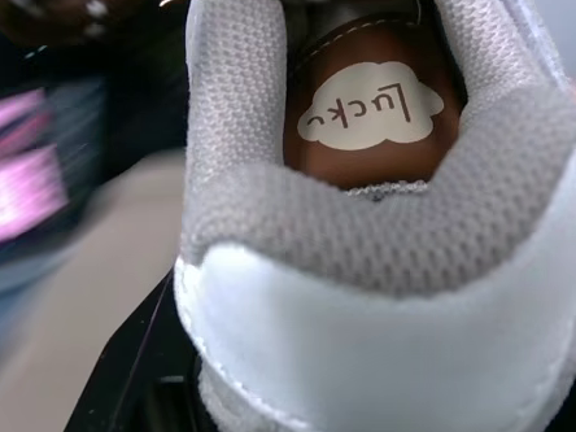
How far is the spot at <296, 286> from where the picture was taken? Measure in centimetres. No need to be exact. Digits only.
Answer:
5
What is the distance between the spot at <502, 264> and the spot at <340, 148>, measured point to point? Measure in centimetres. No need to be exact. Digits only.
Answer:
3
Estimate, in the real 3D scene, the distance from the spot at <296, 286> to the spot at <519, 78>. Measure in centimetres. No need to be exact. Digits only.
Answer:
4
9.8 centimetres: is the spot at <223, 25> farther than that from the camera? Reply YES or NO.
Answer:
NO
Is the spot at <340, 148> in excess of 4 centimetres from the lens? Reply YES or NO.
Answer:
YES
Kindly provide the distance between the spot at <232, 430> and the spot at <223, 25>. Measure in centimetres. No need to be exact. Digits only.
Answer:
5
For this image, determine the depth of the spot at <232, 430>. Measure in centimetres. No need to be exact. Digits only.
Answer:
6
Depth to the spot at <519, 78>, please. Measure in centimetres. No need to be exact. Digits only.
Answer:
6
